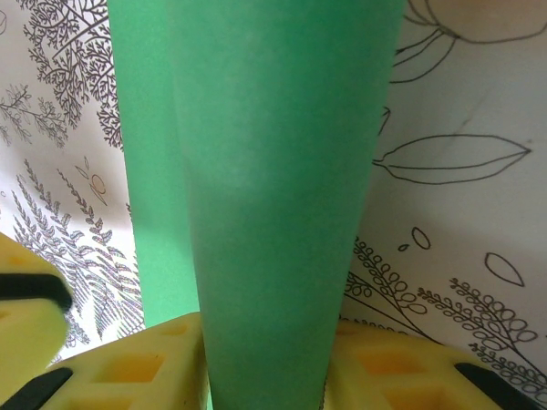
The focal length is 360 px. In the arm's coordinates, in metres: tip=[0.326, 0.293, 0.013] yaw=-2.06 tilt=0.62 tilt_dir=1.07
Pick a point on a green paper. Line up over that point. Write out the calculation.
Green paper: pixel (283, 56)
Where the gripper would land: (262, 326)
Error right in the picture ≈ 0.017 m
Error up in the picture ≈ 0.068 m
Picture right, in the arm's axes = (cos(yaw), sin(yaw)) = (cos(-2.06), sin(-2.06)) = (-0.470, -0.883)
Picture up, in the arm's axes = (-sin(yaw), cos(yaw)) = (0.883, -0.470)
Move = error right · picture right + error up · picture up = 0.017 · (-0.470, -0.883) + 0.068 · (0.883, -0.470) = (0.052, -0.047) m
New position = tip + move = (0.326, 0.293) + (0.052, -0.047) = (0.378, 0.246) m
Length of the move = √(0.052² + (-0.047)²) = 0.070 m
Lined up already (within 0.02 m)? 0.070 ≥ 0.02, so no
